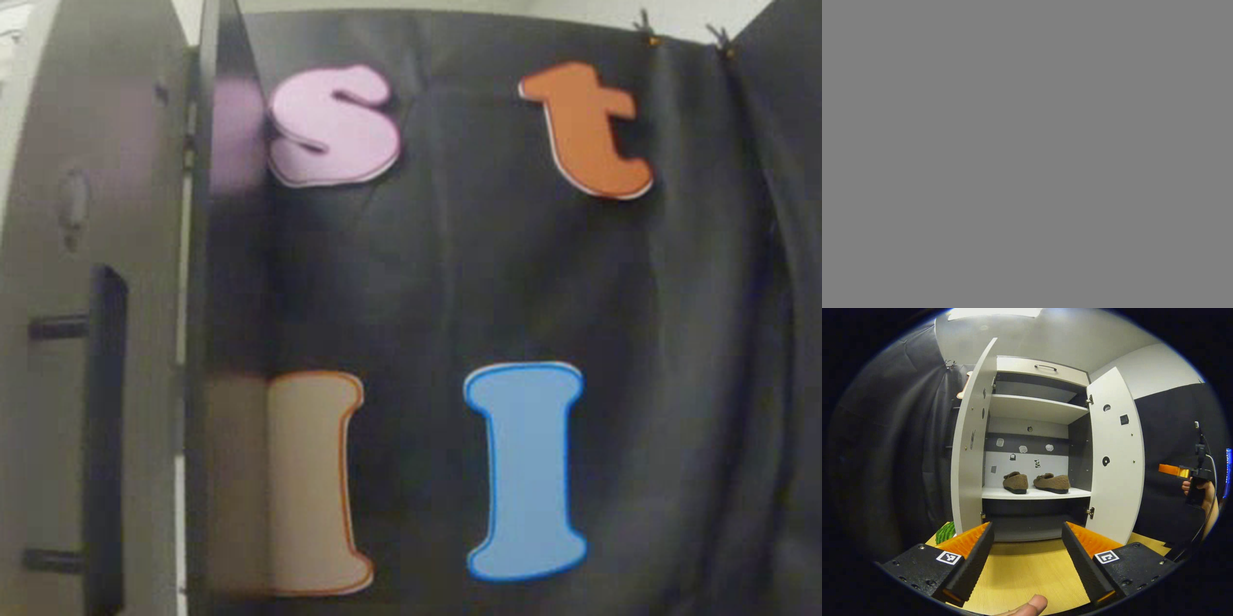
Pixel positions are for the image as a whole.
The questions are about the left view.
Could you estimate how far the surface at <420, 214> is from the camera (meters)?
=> It's about 0.840 meters away.
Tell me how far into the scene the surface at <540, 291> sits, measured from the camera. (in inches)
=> Approximately 33.2 inches.
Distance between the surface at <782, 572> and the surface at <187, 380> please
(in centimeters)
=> The distance is about 92.6 centimeters.
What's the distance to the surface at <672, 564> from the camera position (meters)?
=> I'd say 0.763 meters.
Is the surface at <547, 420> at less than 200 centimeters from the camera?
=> Yes
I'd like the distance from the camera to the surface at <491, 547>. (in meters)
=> It's 0.740 meters away.
